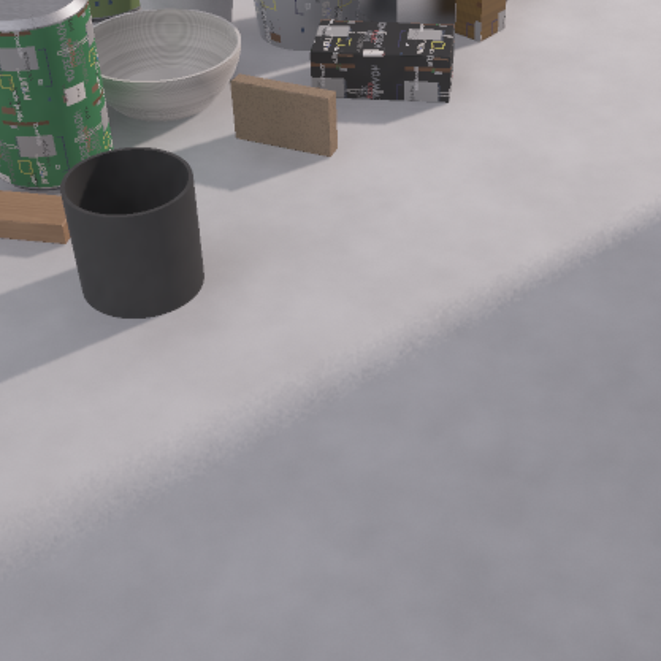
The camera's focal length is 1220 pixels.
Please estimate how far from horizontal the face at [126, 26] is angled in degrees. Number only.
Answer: 77
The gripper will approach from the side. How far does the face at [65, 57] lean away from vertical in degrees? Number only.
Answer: 0
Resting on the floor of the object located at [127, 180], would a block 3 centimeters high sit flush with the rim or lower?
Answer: yes
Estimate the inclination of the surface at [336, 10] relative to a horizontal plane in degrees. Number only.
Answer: 85
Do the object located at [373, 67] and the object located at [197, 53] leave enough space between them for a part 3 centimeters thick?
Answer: yes
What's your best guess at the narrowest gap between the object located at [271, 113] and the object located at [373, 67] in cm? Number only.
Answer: 6
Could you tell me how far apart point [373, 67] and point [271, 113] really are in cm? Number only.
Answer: 9
